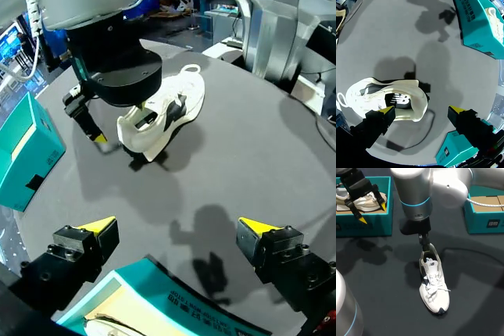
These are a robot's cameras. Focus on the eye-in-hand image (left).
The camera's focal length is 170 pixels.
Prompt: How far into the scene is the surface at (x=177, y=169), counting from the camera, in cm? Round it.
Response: 37

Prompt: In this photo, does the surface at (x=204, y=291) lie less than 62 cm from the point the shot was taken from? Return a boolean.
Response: true

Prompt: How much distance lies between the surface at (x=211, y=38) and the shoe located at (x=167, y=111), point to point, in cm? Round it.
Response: 252

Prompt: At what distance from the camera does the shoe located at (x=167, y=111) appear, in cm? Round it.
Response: 34

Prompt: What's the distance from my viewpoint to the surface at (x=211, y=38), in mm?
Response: 1910

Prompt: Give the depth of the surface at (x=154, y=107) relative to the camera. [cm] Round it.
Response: 33

